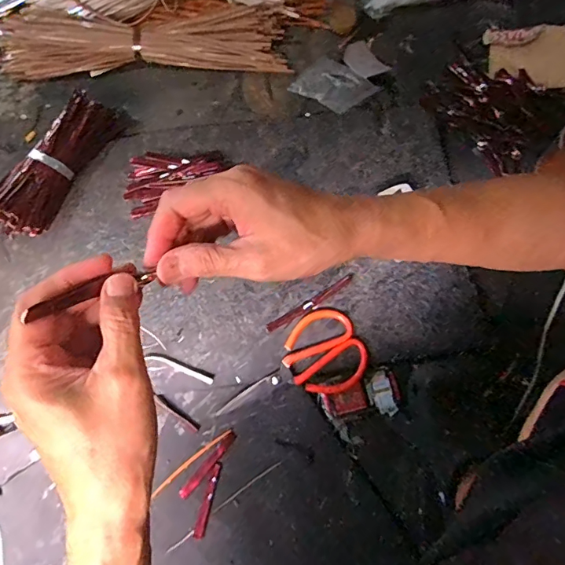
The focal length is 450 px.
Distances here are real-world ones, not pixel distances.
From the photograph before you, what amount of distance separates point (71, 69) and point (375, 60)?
590 mm

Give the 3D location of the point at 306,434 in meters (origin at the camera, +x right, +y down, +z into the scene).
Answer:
(0.032, 0.208, 0.656)

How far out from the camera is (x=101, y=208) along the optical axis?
2.369ft

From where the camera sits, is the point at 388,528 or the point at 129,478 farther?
the point at 388,528

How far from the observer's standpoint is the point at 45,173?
691mm

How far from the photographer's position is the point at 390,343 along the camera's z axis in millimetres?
683

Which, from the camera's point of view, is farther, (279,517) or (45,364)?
(279,517)

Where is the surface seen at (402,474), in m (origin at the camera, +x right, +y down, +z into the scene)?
(0.164, 0.259, 0.654)

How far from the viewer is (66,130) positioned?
727mm

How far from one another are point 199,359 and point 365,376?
24.3 cm

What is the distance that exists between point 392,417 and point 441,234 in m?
0.423

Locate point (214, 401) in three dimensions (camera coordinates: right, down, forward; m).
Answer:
(-0.097, 0.163, 0.650)

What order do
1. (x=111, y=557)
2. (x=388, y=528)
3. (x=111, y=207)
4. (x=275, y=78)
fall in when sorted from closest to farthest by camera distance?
(x=111, y=557), (x=388, y=528), (x=111, y=207), (x=275, y=78)

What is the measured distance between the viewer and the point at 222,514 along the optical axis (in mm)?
629

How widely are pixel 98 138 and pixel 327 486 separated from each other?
25.76 inches

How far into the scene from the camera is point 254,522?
629 millimetres

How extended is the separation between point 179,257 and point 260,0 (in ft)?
2.523

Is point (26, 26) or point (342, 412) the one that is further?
point (26, 26)

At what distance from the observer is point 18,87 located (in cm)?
82.6

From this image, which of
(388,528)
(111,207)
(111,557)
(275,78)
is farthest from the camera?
(275,78)

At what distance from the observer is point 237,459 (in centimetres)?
64.5

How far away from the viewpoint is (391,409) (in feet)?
2.218

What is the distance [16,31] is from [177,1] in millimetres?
299
